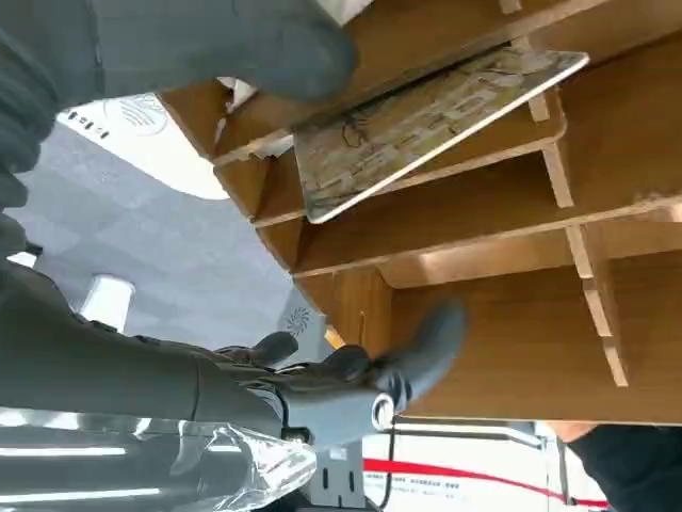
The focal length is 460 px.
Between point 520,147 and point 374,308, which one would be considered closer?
point 520,147

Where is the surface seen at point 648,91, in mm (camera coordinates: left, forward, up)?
(-83, 125, 45)

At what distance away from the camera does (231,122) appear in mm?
151

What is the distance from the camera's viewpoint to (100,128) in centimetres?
22.4

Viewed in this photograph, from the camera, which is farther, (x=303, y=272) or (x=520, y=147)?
(x=303, y=272)

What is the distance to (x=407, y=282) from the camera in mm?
228

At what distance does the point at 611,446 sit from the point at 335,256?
1.852ft

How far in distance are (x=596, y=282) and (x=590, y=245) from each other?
0.011m

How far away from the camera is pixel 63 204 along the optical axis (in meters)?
2.052

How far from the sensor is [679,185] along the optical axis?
11.0 centimetres

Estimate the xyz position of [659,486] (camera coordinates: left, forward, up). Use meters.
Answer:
(-0.375, 0.542, -0.272)

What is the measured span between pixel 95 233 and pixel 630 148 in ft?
8.222

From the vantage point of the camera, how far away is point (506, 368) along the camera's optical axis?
189mm

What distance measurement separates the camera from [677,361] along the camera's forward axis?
0.155 metres

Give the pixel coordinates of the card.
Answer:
[424, 122]

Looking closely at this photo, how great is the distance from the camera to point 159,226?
211.6 cm

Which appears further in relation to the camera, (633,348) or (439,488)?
(439,488)

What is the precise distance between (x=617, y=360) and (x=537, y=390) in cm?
3.7
